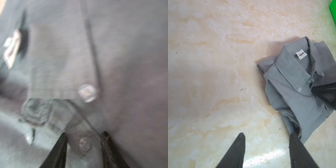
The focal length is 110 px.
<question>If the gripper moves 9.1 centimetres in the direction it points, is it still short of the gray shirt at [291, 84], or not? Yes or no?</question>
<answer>Yes.</answer>
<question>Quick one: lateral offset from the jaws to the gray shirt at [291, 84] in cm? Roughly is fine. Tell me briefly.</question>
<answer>Roughly 7 centimetres to the right.</answer>
